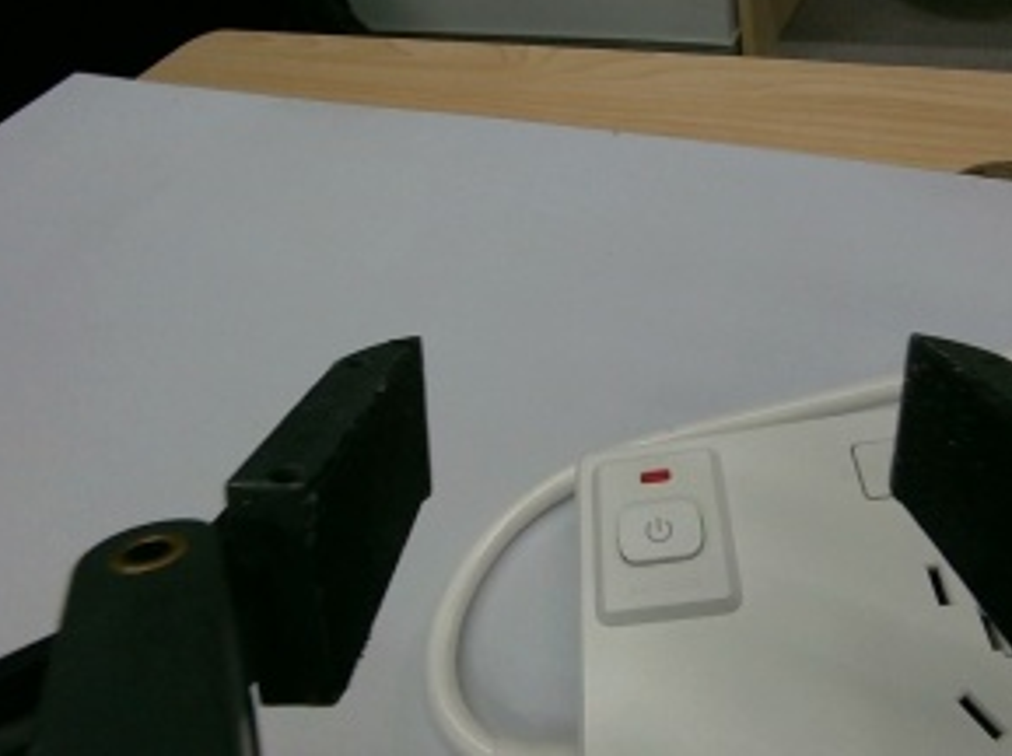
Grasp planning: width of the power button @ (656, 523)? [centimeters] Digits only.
1.7
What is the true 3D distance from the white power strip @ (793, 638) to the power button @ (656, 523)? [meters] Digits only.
0.036
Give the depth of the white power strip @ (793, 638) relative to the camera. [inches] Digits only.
5.6
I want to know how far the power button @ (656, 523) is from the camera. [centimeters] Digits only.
16.2
